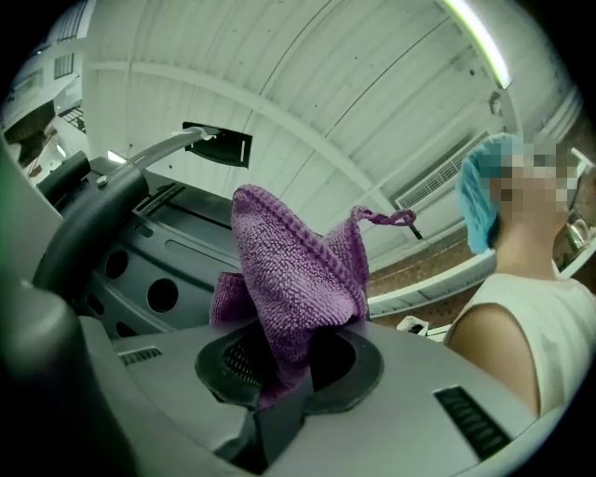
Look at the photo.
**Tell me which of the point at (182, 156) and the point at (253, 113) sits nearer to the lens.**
The point at (253, 113)

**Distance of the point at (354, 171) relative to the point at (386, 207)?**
Approx. 0.557 m

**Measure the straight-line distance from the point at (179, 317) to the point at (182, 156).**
Approx. 2.259 m

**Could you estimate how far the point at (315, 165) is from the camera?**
Approx. 1.367 m

